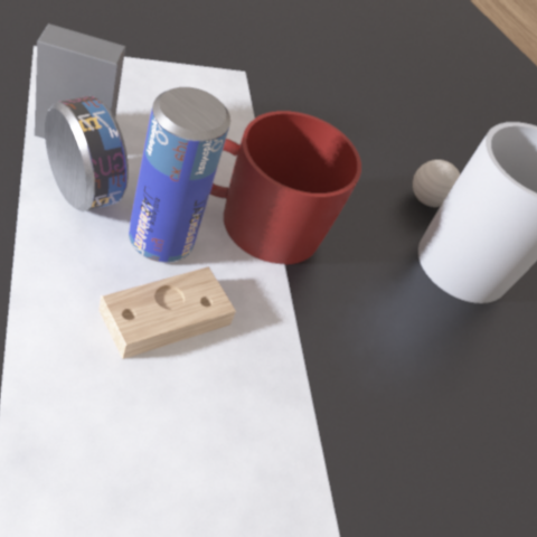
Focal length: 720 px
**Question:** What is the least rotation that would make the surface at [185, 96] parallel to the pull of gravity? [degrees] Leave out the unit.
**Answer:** 90

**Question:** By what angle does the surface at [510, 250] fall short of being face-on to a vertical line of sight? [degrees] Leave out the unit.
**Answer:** 89

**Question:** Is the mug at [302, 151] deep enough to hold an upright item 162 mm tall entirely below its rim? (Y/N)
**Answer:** N

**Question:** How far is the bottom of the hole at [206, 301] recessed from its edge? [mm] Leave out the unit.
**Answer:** 5

